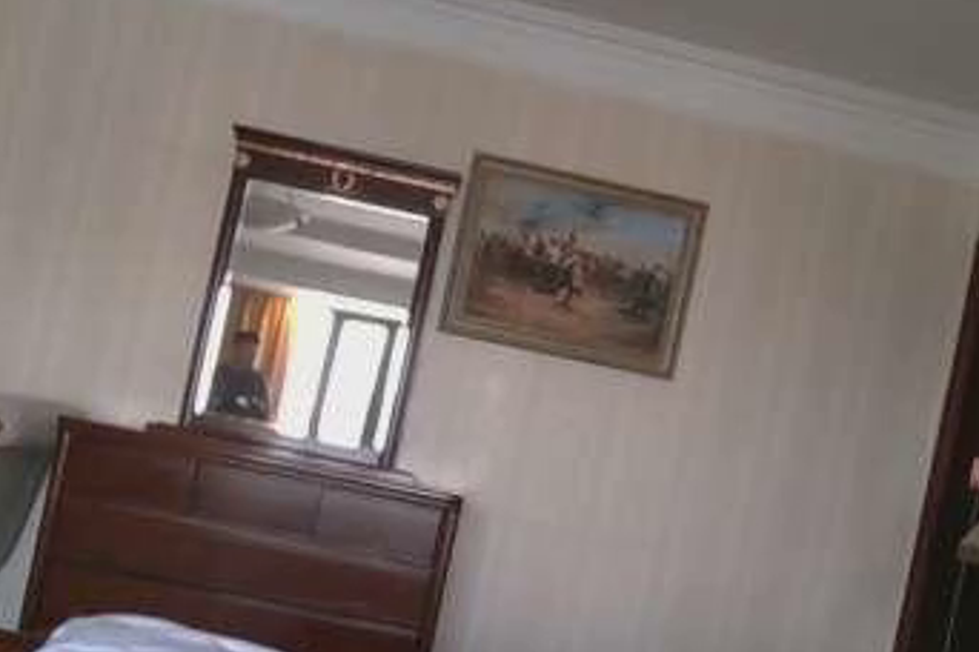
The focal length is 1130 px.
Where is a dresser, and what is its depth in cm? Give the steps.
Location: (302, 556)
Edge pixels: (43, 521), (445, 578)
Size in the image = sqrt((445 - 43)^2 + (578 - 521)^2) = 406 px
Actual size ≈ 110.6 cm
Distance = focal length * actual size / size in the image = 1130 * 110.6 / 406 = 307.8 cm
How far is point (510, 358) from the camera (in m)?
3.624
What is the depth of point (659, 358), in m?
3.658
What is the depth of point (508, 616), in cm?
361.6
